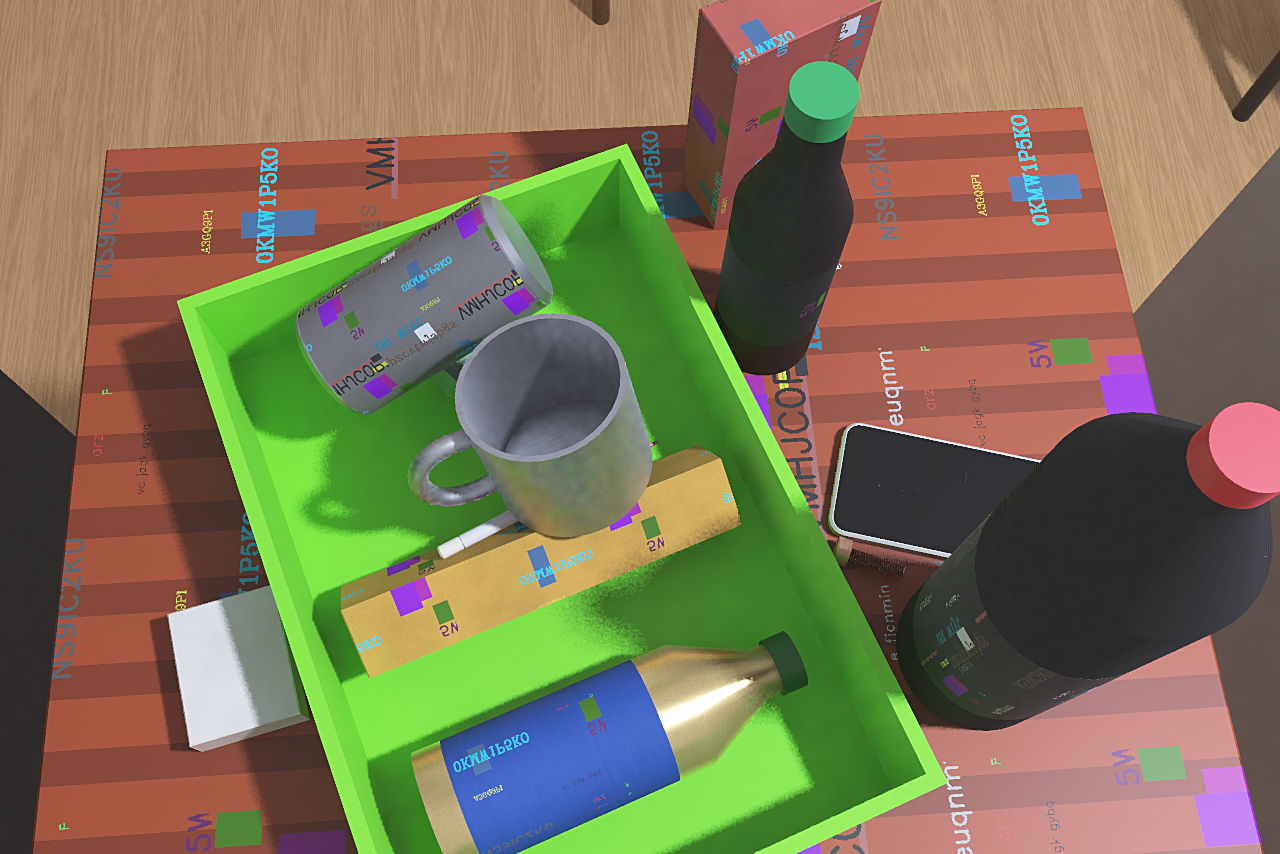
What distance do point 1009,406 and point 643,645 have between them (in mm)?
259

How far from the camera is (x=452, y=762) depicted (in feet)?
1.895

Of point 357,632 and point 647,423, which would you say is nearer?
point 357,632

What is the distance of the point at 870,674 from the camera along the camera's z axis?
59.6 cm

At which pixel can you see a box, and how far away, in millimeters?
(235, 669), 631 millimeters

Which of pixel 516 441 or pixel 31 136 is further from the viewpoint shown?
pixel 31 136

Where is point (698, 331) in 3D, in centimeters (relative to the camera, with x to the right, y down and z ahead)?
(3.2, -5.2, 66.6)

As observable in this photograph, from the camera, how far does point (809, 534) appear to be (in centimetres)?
61.0

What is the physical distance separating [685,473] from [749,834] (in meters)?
0.187

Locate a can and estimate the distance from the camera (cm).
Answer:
[422, 306], 60.8 cm

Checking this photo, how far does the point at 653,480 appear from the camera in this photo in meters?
0.643

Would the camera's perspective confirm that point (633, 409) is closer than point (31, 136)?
Yes

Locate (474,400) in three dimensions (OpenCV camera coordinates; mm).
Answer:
(-81, -13, 600)

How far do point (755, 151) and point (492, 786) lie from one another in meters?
0.375

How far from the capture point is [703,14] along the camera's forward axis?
2.045 ft

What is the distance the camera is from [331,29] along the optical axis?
6.301 ft

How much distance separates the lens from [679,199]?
76.8cm

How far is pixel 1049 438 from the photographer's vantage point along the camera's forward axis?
0.714 meters

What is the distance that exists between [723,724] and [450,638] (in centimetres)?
14.5
